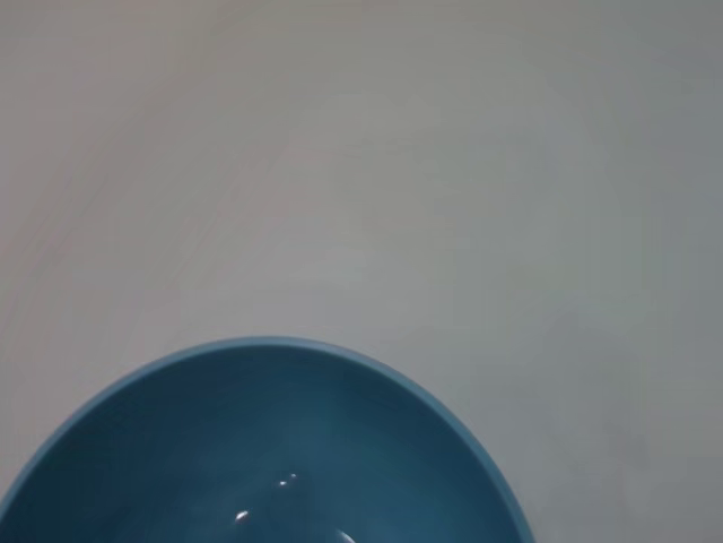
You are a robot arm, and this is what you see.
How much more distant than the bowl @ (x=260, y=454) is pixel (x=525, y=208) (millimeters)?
51mm

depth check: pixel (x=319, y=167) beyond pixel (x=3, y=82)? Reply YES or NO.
NO

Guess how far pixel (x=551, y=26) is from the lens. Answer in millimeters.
353mm

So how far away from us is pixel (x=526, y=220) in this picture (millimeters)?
302mm

